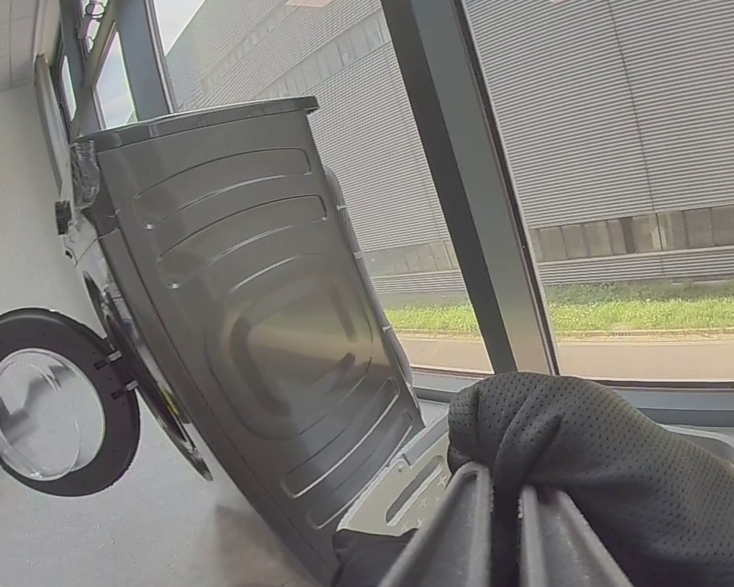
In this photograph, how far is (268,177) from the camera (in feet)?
2.111

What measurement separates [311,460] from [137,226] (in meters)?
0.442

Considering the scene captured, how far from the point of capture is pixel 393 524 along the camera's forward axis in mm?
444

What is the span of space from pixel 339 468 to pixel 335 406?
113mm

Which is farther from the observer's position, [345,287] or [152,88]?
[152,88]

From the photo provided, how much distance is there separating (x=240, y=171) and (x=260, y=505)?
1.674ft

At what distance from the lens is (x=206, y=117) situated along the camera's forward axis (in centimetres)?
56.8

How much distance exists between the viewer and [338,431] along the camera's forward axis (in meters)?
0.709

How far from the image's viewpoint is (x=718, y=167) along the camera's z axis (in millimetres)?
433

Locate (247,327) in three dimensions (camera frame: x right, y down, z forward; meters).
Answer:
(-0.182, 0.051, 0.616)

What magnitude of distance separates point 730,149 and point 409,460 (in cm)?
65.9

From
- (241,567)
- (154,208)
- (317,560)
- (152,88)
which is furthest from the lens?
(152,88)

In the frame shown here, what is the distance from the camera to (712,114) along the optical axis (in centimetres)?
41.0

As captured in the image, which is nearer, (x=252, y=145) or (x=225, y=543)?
(x=252, y=145)

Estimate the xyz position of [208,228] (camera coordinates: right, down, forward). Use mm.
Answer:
(-233, -89, 580)

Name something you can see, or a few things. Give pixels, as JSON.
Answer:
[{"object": "black cloth", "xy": [631, 497]}]

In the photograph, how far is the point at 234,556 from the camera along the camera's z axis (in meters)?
0.918

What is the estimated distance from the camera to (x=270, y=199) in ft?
2.125
